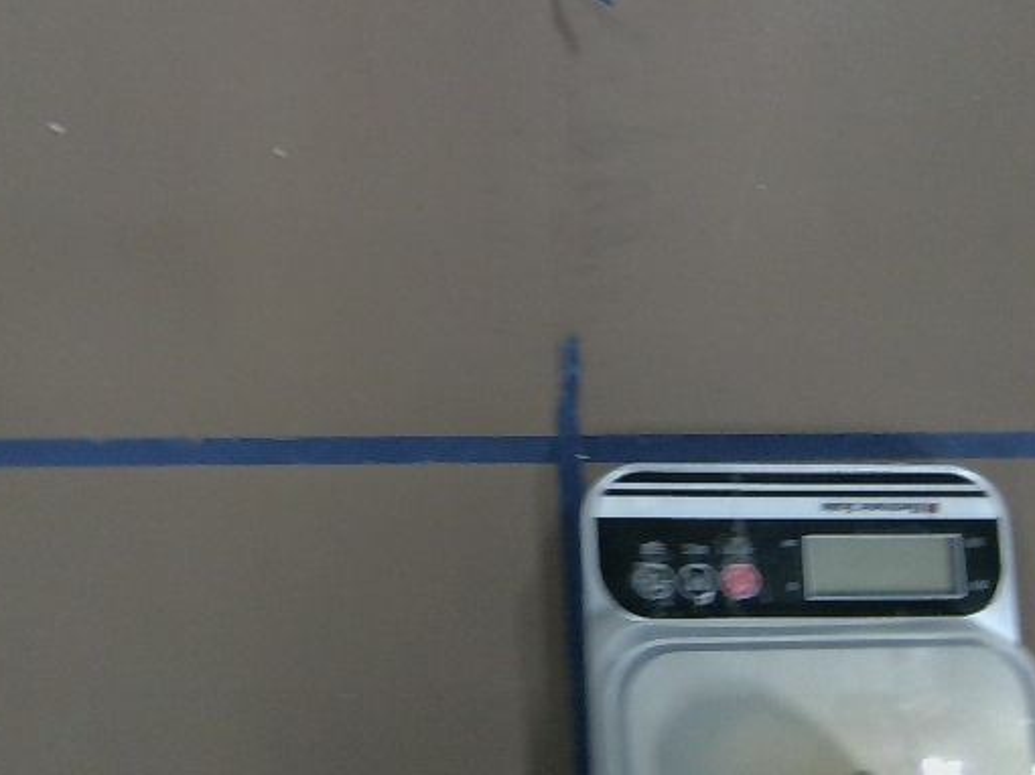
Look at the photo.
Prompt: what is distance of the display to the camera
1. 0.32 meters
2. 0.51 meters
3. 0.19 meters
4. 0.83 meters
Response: 1. 0.32 meters

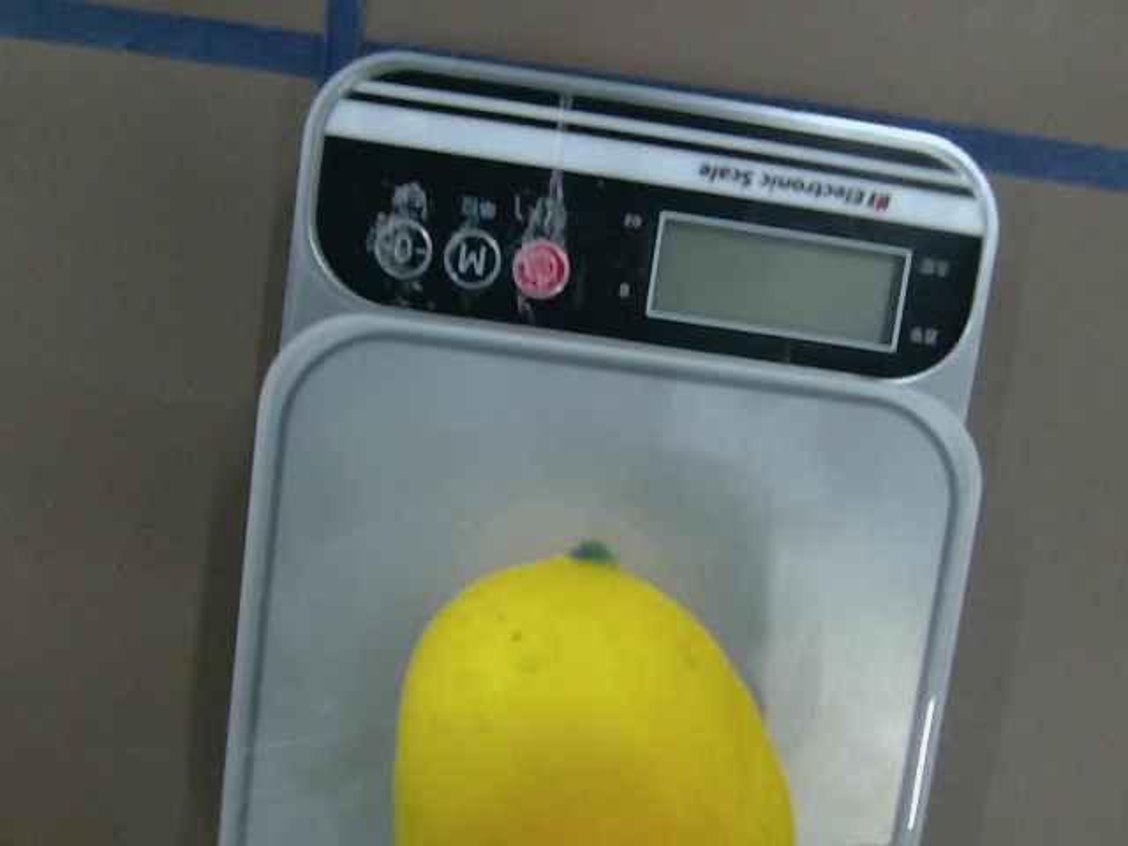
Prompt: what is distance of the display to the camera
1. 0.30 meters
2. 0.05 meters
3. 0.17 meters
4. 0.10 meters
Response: 3. 0.17 meters

